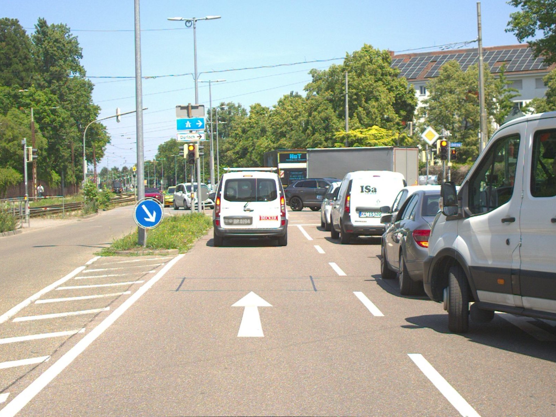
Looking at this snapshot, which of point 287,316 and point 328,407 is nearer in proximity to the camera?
point 328,407

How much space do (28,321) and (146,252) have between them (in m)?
12.0

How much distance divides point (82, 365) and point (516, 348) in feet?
13.4

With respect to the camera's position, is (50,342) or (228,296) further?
(228,296)

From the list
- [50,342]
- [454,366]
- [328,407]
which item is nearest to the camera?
[328,407]

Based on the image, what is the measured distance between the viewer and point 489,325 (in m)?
11.8

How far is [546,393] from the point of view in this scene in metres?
8.83

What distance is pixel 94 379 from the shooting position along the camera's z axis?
9187 mm

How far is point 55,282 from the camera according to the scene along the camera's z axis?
18.2 meters

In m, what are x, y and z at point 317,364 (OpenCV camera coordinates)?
(0.33, 1.30, 10.03)

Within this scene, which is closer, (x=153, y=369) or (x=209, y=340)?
(x=153, y=369)

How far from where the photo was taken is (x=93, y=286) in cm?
1741

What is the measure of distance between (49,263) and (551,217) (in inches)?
561

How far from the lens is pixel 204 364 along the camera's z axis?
9919 mm

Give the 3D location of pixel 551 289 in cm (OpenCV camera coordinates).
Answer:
(242, 72, 1058)

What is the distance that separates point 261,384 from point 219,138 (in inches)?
1600

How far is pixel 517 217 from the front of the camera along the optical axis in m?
11.1

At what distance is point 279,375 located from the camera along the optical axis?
9454 millimetres

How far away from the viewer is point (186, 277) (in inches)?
748

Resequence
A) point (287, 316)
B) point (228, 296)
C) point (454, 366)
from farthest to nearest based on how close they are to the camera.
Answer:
point (228, 296), point (287, 316), point (454, 366)

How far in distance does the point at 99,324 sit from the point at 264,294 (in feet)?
12.8

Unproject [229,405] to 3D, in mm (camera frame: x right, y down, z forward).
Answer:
(-334, 1336, 8125)

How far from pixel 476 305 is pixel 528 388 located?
113 inches
